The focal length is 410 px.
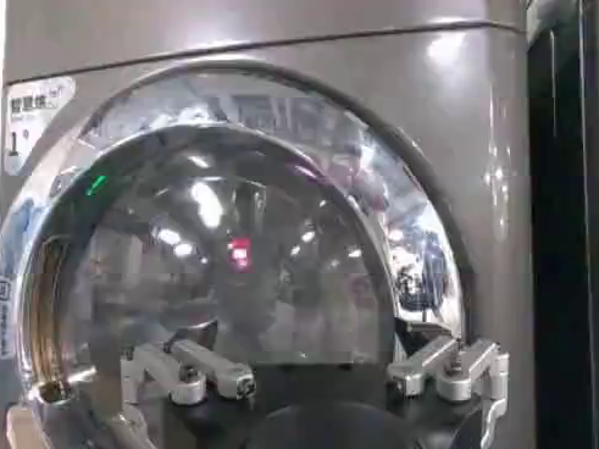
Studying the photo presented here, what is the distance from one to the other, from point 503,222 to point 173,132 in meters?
0.400

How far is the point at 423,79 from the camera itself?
0.456 metres

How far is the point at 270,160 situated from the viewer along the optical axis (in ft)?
1.638

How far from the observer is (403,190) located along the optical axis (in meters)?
0.457

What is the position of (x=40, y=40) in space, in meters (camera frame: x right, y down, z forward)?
(-0.366, -0.259, 0.561)

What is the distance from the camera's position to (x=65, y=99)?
1.797 feet

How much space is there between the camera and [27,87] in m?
0.568

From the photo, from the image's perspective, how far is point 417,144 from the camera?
454 millimetres

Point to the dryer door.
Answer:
(223, 245)

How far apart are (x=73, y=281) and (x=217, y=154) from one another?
0.272 metres

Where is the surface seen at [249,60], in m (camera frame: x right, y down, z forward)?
(-0.062, -0.200, 0.495)

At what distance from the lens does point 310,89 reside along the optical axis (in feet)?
1.575

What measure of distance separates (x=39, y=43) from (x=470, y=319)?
670mm

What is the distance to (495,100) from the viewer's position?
436mm

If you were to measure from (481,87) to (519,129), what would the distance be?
0.062m
